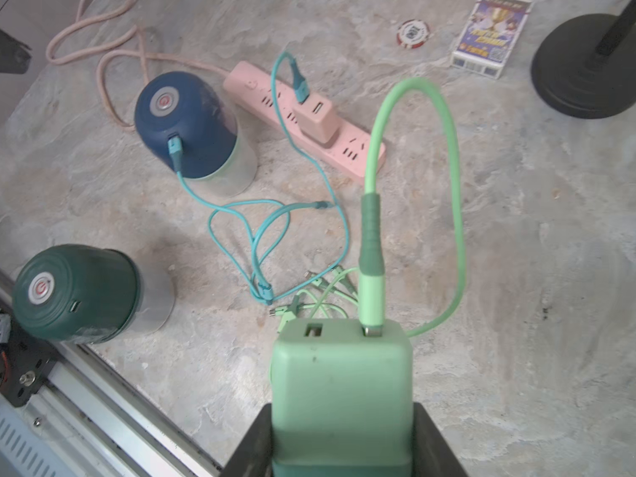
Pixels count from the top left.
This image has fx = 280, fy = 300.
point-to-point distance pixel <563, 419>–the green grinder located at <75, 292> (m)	0.445
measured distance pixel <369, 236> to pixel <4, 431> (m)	0.530
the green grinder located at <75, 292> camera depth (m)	0.258
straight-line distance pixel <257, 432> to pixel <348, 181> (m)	0.296
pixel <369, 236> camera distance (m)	0.094
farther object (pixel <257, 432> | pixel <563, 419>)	pixel <563, 419>
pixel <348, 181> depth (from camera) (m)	0.346
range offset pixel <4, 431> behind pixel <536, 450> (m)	0.133
